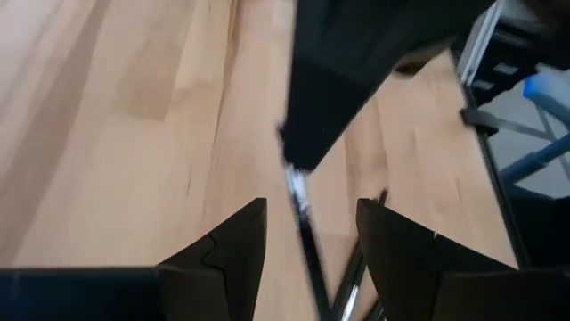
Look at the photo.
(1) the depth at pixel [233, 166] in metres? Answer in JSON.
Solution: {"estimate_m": 0.260}
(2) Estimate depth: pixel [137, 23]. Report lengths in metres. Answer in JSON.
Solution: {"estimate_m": 0.296}
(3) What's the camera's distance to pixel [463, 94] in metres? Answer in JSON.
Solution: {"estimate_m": 0.418}
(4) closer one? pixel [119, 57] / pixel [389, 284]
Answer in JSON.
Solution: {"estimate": "pixel [389, 284]"}
